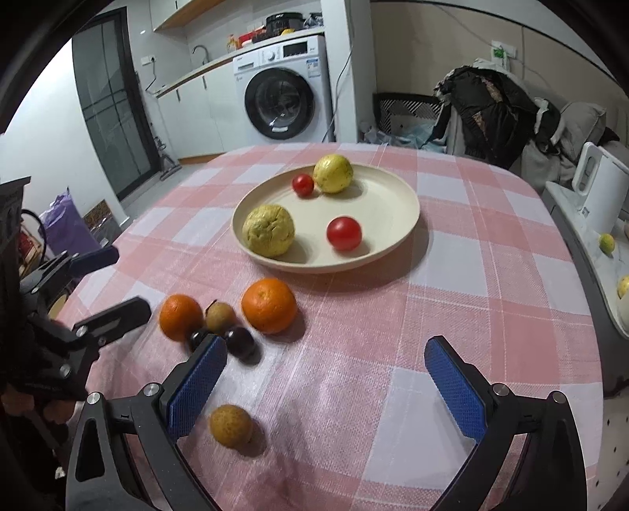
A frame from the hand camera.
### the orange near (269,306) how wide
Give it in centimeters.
4.0 cm

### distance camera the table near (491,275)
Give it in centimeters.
18.0 cm

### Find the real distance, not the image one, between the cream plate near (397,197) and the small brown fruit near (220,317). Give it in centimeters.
21.6 cm

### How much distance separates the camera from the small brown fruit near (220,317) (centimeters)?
15.8 cm

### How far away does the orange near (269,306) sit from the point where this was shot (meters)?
0.153 m

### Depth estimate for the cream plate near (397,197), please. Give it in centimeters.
25.3 cm

